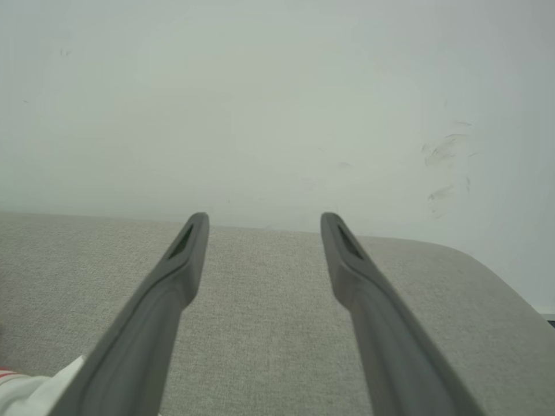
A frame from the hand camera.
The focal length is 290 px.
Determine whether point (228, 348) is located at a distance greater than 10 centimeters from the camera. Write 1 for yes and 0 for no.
1
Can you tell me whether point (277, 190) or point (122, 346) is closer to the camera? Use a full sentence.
Between point (277, 190) and point (122, 346), the one closer to the camera is point (122, 346).
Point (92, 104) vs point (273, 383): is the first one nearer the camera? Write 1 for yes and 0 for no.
0
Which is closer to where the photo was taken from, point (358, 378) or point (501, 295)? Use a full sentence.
When point (358, 378) and point (501, 295) are compared by distance to the camera, the closer is point (358, 378).
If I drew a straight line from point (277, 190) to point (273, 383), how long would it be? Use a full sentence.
Point (277, 190) and point (273, 383) sit about 42.4 centimeters from each other.
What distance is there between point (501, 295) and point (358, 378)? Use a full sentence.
Taking depth into account, point (501, 295) and point (358, 378) are 25.1 centimeters apart.
